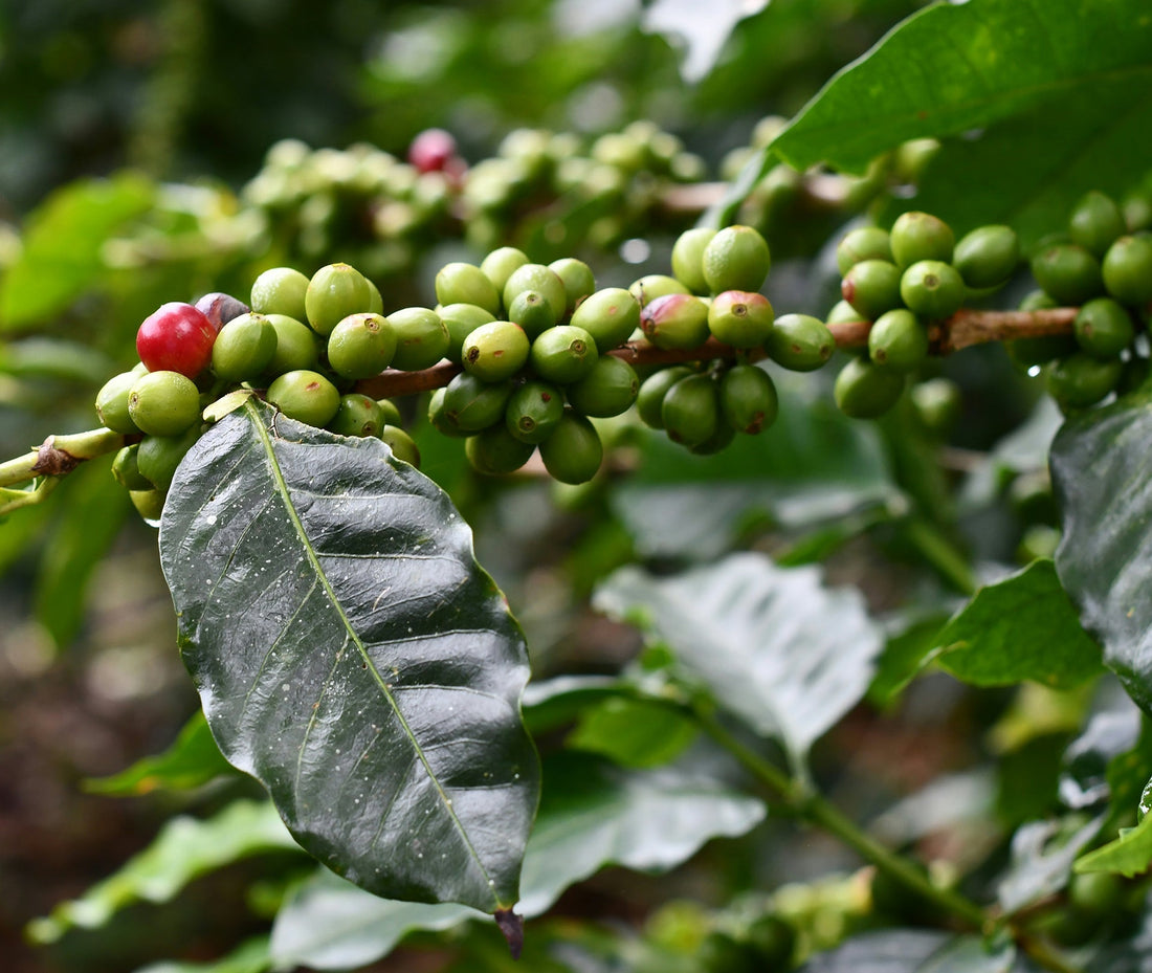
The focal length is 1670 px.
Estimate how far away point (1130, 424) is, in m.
0.335
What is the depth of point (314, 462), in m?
0.302
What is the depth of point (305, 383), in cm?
30.8
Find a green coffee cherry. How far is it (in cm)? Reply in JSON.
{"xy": [573, 449], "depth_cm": 32.5}
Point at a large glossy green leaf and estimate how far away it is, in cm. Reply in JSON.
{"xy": [354, 658], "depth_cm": 29.6}
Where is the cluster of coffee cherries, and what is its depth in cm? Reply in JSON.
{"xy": [262, 357], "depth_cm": 31.0}
